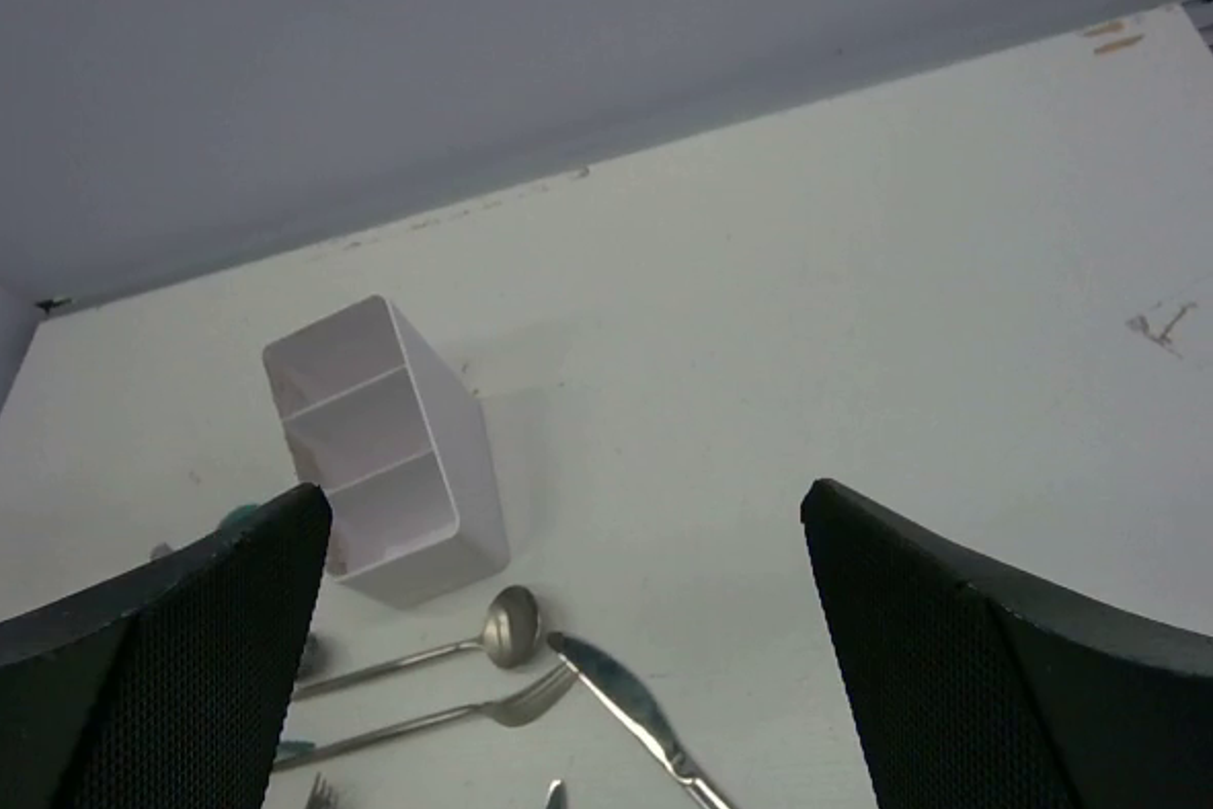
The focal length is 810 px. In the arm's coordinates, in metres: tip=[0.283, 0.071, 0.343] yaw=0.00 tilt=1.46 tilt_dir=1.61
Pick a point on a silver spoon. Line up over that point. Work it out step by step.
Silver spoon: pixel (510, 635)
Going straight down, the gripper lands at: (815, 754)
Error right in the picture ≈ -0.164 m
Error up in the picture ≈ 0.072 m
Picture right, in the arm's axes = (cos(yaw), sin(yaw)) = (cos(0.00), sin(0.00)) = (1.000, 0.000)
Picture up, in the arm's axes = (-sin(yaw), cos(yaw)) = (0.000, 1.000)
Move = error right × picture right + error up × picture up = -0.164 × (1.000, 0.000) + 0.072 × (0.000, 1.000) = (-0.164, 0.072) m
Target = tip + move = (0.283, 0.071) + (-0.164, 0.072) = (0.119, 0.143) m
Distance to move = √((-0.164)² + 0.072²) = 0.179 m
Lined up already (within 0.02 m)? 0.179 ≥ 0.02, so no
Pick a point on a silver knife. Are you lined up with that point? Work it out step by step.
Silver knife: pixel (614, 686)
Going straight down, the gripper lands at: (815, 754)
Error right in the picture ≈ -0.107 m
Error up in the picture ≈ 0.042 m
Picture right, in the arm's axes = (cos(yaw), sin(yaw)) = (cos(0.00), sin(0.00)) = (1.000, 0.000)
Picture up, in the arm's axes = (-sin(yaw), cos(yaw)) = (0.000, 1.000)
Move = error right × picture right + error up × picture up = -0.107 × (1.000, 0.000) + 0.042 × (0.000, 1.000) = (-0.107, 0.042) m
Target = tip + move = (0.283, 0.071) + (-0.107, 0.042) = (0.176, 0.113) m
Distance to move = √((-0.107)² + 0.042²) = 0.115 m
Lined up (within 0.02 m)? 0.115 ≥ 0.02, so no
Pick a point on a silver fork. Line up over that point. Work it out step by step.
Silver fork: pixel (524, 707)
Going straight down, the gripper lands at: (815, 754)
Error right in the picture ≈ -0.163 m
Error up in the picture ≈ 0.035 m
Picture right, in the arm's axes = (cos(yaw), sin(yaw)) = (cos(0.00), sin(0.00)) = (1.000, 0.000)
Picture up, in the arm's axes = (-sin(yaw), cos(yaw)) = (0.000, 1.000)
Move = error right × picture right + error up × picture up = -0.163 × (1.000, 0.000) + 0.035 × (0.000, 1.000) = (-0.163, 0.035) m
Target = tip + move = (0.283, 0.071) + (-0.163, 0.035) = (0.120, 0.106) m
Distance to move = √((-0.163)² + 0.035²) = 0.167 m
Lined up already (within 0.02 m)? 0.167 ≥ 0.02, so no
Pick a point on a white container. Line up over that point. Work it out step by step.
White container: pixel (382, 424)
Going straight down, the gripper lands at: (815, 754)
Error right in the picture ≈ -0.231 m
Error up in the picture ≈ 0.199 m
Picture right, in the arm's axes = (cos(yaw), sin(yaw)) = (cos(0.00), sin(0.00)) = (1.000, 0.000)
Picture up, in the arm's axes = (-sin(yaw), cos(yaw)) = (0.000, 1.000)
Move = error right × picture right + error up × picture up = -0.231 × (1.000, 0.000) + 0.199 × (0.000, 1.000) = (-0.231, 0.199) m
Target = tip + move = (0.283, 0.071) + (-0.231, 0.199) = (0.052, 0.270) m
Distance to move = √((-0.231)² + 0.199²) = 0.305 m
Lined up already (within 0.02 m)? 0.305 ≥ 0.02, so no
